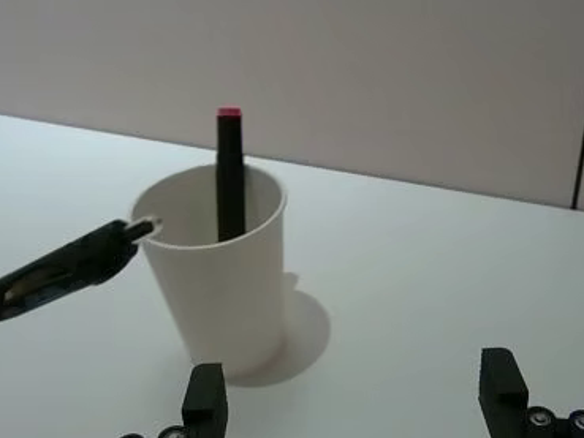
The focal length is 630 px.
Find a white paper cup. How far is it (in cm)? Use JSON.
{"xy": [220, 286], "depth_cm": 32.5}
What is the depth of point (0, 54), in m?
0.69
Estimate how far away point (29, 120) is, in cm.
72.0
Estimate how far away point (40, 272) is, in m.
0.17
